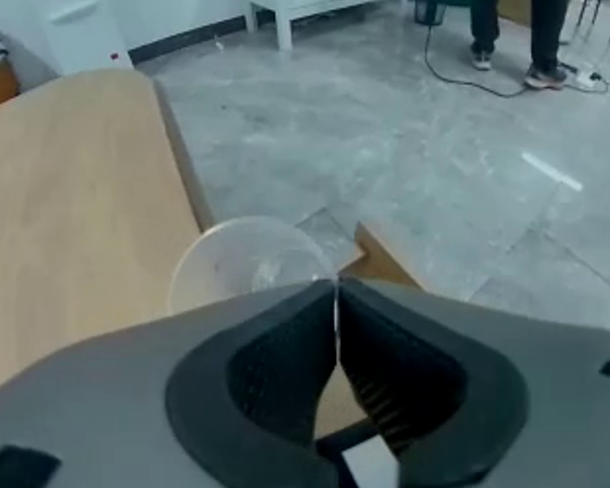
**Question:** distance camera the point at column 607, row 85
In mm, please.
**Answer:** 935 mm

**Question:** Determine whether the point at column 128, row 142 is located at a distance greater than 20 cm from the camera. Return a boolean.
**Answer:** true

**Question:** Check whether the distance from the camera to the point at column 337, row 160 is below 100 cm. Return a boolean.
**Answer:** true

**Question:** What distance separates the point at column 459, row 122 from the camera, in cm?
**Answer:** 89.3 cm

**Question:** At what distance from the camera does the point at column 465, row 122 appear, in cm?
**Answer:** 89.0 cm

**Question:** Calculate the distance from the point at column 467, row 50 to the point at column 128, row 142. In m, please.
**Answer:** 1.617 m

